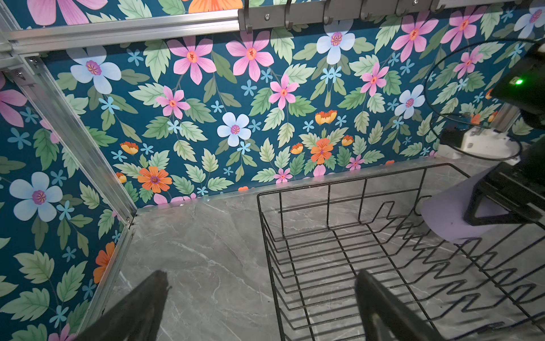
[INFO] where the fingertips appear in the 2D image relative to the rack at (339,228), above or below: below
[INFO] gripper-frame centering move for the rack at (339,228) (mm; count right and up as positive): [185, -217]
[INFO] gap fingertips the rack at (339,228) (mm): 397
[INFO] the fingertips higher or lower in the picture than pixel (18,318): higher
